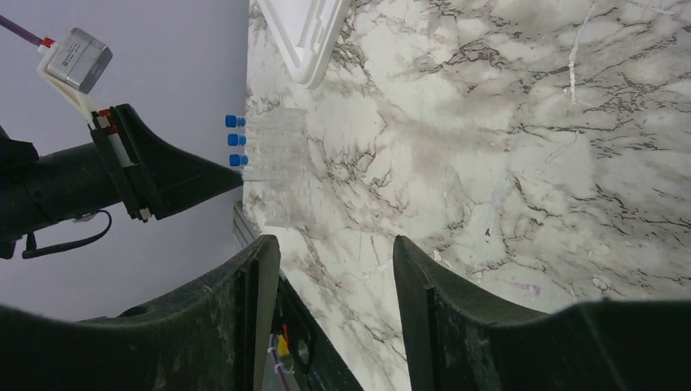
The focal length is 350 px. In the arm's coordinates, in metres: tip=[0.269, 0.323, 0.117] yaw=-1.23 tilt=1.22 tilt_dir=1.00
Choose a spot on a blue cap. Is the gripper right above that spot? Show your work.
Blue cap: pixel (236, 138)
Going straight down, the gripper lands at: (494, 226)
Offset right in the image ≈ -0.245 m
Offset up in the image ≈ 0.072 m
Image right, in the arm's axes = (cos(yaw), sin(yaw)) = (cos(-1.23), sin(-1.23)) = (0.334, -0.942)
Image up, in the arm's axes = (-sin(yaw), cos(yaw)) = (0.942, 0.334)
Move = offset right × image right + offset up × image up = -0.245 × (0.334, -0.942) + 0.072 × (0.942, 0.334) = (-0.014, 0.255) m
Goal = tip + move = (0.269, 0.323) + (-0.014, 0.255) = (0.255, 0.578) m
Distance to move = √((-0.014)² + 0.255²) = 0.255 m
Lined up (within 0.02 m)? 0.255 ≥ 0.02, so no
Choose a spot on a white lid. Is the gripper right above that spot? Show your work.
White lid: pixel (305, 20)
Going straight down, the gripper lands at: (494, 226)
Offset right in the image ≈ -0.201 m
Offset up in the image ≈ 0.189 m
Image right, in the arm's axes = (cos(yaw), sin(yaw)) = (cos(-1.23), sin(-1.23)) = (0.334, -0.942)
Image up, in the arm's axes = (-sin(yaw), cos(yaw)) = (0.942, 0.334)
Move = offset right × image right + offset up × image up = -0.201 × (0.334, -0.942) + 0.189 × (0.942, 0.334) = (0.111, 0.252) m
Goal = tip + move = (0.269, 0.323) + (0.111, 0.252) = (0.380, 0.575) m
Distance to move = √(0.111² + 0.252²) = 0.275 m
Lined up (within 0.02 m)? 0.275 ≥ 0.02, so no
